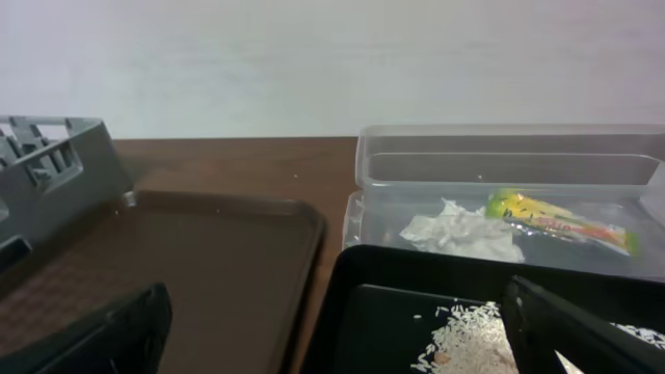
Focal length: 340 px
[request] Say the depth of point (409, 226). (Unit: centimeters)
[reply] Somewhere near 33.3 centimeters.
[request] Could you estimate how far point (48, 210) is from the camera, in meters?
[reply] The camera is 0.378 meters from point (48, 210).
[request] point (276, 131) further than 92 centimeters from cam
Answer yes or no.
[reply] no
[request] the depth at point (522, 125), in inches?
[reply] About 22.7 inches from the camera.
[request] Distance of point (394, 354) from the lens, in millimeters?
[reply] I'd say 252 millimeters.
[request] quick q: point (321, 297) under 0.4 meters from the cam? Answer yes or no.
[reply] yes
